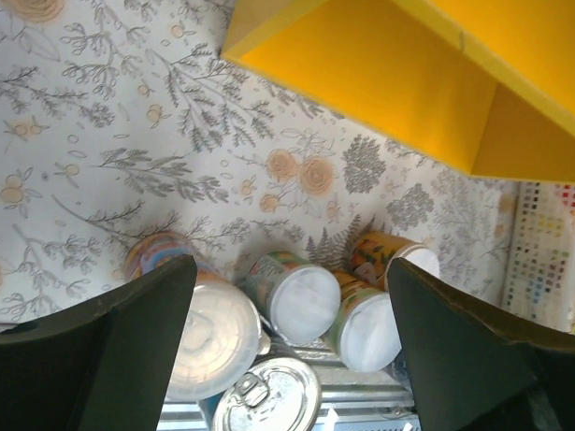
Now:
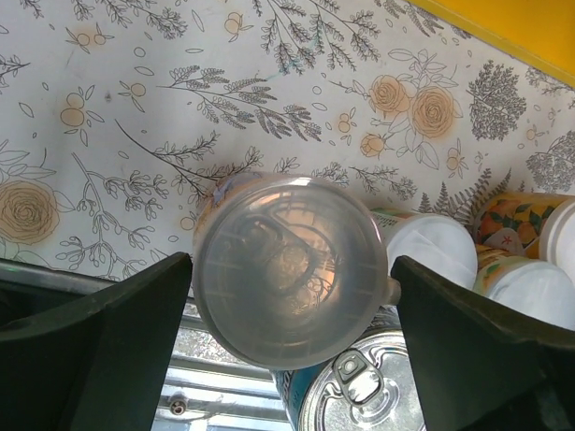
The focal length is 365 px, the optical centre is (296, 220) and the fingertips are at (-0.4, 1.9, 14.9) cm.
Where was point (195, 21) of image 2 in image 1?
[122, 112]
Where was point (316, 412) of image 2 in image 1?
[223, 417]
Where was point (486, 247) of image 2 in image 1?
[353, 278]
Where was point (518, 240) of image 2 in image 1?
[374, 273]
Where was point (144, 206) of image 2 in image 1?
[80, 263]
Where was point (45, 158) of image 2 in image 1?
out of view
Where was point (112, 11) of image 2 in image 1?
[47, 106]
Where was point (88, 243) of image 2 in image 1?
[29, 297]
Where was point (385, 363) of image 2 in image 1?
[271, 378]
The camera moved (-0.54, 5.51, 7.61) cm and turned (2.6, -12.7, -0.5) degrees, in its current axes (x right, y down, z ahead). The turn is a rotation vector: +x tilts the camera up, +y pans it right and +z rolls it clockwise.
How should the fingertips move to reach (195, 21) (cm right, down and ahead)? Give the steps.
In image 1: (122, 112)
Lens distortion: small
Without the rotation = (122, 112) rotated by (-2.6, 12.7, 0.5) degrees = (215, 136)
Shift in y = 136 − 21 = 115 px
Pixels from centre = 136 − 220 = -84 px
Depth = (focal length × move down − pixels from centre × move ahead) ÷ shift = (365 × 5.51 − (-84) × 7.61) ÷ 115 = (2011.15 − (-639.24)) ÷ 115 = 2650.39 ÷ 115 = 23.0 cm
Right of the camera ≈ -6.4 cm
Down from the camera ≈ -12.8 cm
Offset = (right, down, depth) − fingertips = (-6.4, -12.8, 23.0) − (-0.4, 1.9, 14.9) = (-6.0, -14.7, 8.1) cm
Would closing now pinch that exact spot? no
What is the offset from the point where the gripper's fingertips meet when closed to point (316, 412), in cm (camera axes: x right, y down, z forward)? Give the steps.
In image 1: (223, 417)
Lens distortion: small
Without the rotation = (223, 417) rotated by (-2.6, 12.7, 0.5) degrees = (302, 434)
Shift in y = 434 − 412 = 22 px
Pixels from centre = 434 − 220 = 214 px
Depth = (focal length × move down − pixels from centre × move ahead) ÷ shift = (365 × 5.51 − 214 × 7.61) ÷ 22 = (2011.15 − 1628.54) ÷ 22 = 382.61 ÷ 22 = 17.4 cm
Right of the camera = (x − centre x) × depth ÷ focal length = (316 − 296) × 17.4 ÷ 365 = 1.0 cm
Down from the camera = (y − centre y) × depth ÷ focal length = (412 − 220) × 17.4 ÷ 365 = 9.2 cm
Offset = (right, down, depth) − fingertips = (1.0, 9.2, 17.4) − (-0.4, 1.9, 14.9) = (1.4, 7.3, 2.5) cm
Would closing now pinch that exact spot? no
